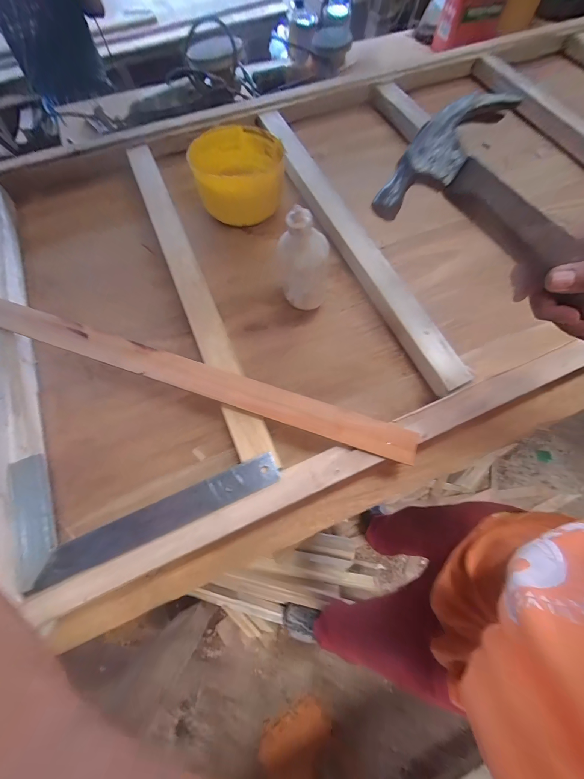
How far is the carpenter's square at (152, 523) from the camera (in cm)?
35.3
